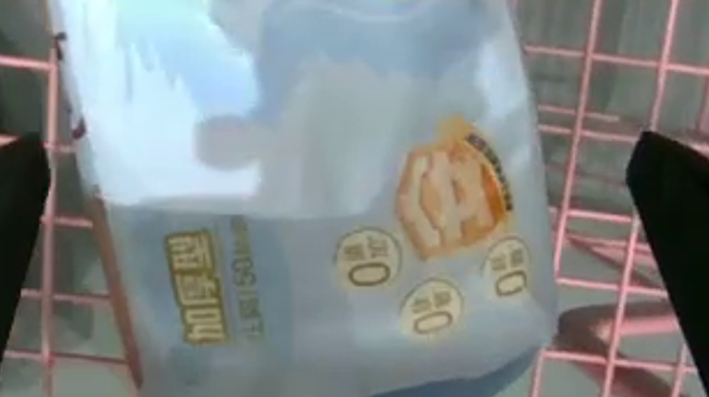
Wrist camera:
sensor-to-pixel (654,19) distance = 79.2 cm.
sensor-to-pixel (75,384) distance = 79.6 cm.
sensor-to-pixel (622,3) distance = 78.3 cm.
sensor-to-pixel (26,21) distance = 75.7 cm.
